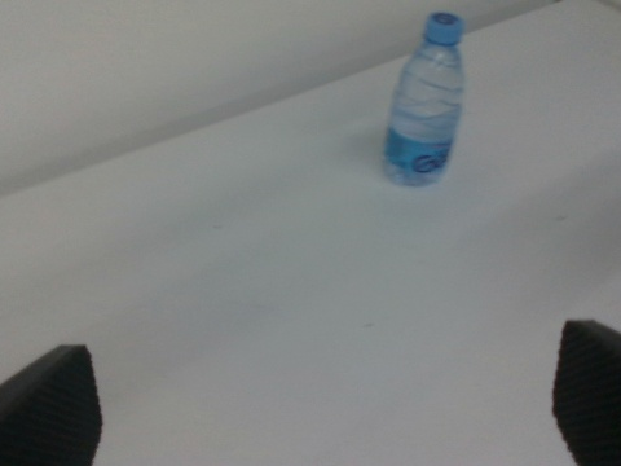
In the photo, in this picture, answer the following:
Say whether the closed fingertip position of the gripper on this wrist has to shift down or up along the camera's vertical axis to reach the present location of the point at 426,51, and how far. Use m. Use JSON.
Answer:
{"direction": "up", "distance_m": 0.181}

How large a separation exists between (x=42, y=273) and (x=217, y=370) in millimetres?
183

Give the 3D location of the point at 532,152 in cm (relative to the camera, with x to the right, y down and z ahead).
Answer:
(23.6, -8.6, 62.7)

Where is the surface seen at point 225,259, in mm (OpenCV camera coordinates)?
(-76, 24, 522)

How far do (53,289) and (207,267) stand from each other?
0.422 feet

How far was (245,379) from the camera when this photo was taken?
1.457ft

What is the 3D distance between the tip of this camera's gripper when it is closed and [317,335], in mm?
358

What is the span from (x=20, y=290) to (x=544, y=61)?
25.52 inches

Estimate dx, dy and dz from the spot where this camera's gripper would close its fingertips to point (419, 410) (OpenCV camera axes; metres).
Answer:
(0.077, 0.102, 0.314)

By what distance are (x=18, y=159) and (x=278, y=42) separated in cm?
31.4

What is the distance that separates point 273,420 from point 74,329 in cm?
17.8

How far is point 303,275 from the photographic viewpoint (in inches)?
20.17

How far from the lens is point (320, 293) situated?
50.0 cm

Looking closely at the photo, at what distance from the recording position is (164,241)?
533 mm

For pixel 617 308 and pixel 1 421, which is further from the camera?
pixel 617 308

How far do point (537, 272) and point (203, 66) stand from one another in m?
0.411

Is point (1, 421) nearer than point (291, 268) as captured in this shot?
Yes

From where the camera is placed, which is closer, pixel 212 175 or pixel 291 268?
pixel 291 268

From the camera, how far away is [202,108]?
2.262 feet

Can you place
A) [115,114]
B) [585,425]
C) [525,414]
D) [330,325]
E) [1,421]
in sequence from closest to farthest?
[1,421] < [585,425] < [525,414] < [330,325] < [115,114]

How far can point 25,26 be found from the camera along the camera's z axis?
524 mm

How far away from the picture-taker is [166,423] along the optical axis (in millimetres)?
420

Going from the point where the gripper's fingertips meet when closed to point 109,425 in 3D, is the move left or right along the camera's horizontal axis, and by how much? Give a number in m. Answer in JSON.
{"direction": "left", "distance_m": 0.147}

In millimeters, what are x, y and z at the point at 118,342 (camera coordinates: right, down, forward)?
(-152, 86, 462)

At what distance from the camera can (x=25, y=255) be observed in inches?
20.35

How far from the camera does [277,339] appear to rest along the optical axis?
46.8 centimetres

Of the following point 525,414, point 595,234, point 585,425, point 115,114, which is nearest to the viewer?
point 585,425
